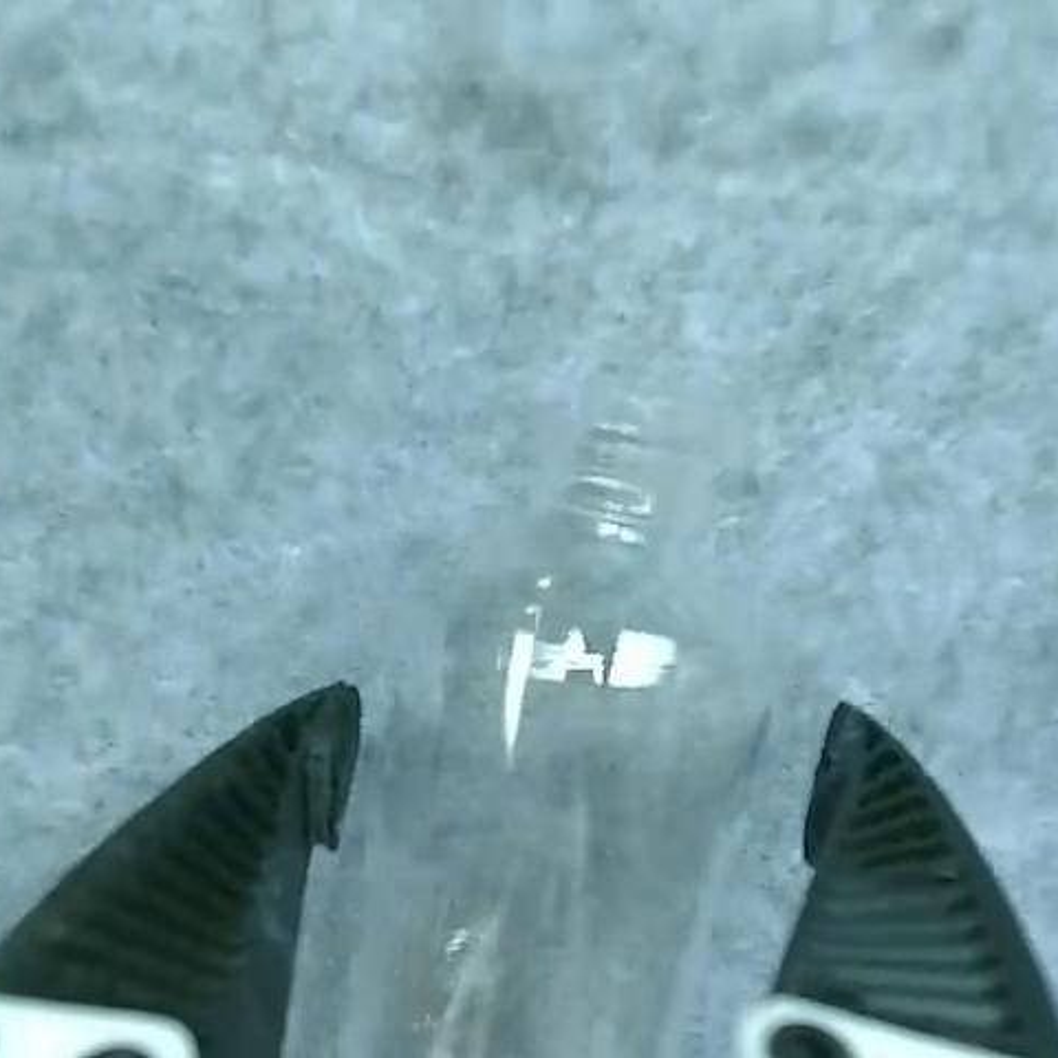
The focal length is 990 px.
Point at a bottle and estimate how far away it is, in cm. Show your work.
Location: (585, 759)
Edge pixels: (440, 717), (739, 803)
Span in the image = sqrt((739 - 440)**2 + (803 - 717)**2) = 311 px
Physical span ~ 4.4 cm
Distance = focal length * physical span / span in the image = 990 * 4.4 / 311 = 14.0 cm
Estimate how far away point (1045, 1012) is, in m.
0.077
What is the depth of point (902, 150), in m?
0.114
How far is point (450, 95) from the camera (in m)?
0.109
